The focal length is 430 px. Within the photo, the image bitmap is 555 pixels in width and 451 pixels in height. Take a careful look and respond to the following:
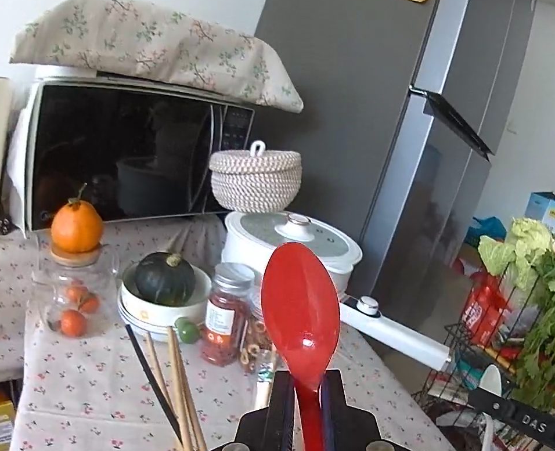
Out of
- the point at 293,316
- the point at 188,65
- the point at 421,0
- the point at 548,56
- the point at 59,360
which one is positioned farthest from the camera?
the point at 548,56

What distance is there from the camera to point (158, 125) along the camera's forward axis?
0.62m

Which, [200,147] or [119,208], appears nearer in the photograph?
[119,208]

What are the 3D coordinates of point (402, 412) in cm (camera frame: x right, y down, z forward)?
(19.7, 29.2, 48.3)

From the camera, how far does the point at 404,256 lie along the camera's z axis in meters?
0.88

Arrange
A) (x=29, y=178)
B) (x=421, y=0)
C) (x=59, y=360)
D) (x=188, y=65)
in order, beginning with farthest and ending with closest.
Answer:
(x=421, y=0) → (x=188, y=65) → (x=29, y=178) → (x=59, y=360)

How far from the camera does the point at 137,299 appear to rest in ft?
1.61

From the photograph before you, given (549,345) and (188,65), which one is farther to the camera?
(188,65)

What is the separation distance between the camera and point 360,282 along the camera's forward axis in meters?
0.81

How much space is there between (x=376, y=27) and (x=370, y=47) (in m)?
0.06

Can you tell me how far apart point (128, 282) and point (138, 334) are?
0.08 meters

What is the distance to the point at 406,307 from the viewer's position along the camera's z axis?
1.10 metres

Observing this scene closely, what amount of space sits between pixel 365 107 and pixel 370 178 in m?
0.17

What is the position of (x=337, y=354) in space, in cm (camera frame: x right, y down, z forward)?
(10.6, 23.0, 60.2)

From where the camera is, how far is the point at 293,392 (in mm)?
93

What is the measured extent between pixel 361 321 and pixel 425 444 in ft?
0.74

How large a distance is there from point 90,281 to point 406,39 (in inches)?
30.93

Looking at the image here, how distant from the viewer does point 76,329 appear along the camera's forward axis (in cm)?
46.7

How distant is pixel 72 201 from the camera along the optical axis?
45.3 centimetres

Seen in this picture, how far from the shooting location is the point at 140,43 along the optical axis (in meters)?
0.51

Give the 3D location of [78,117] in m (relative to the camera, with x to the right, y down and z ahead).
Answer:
(-0.320, -0.187, 0.497)

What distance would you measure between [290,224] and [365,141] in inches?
12.53
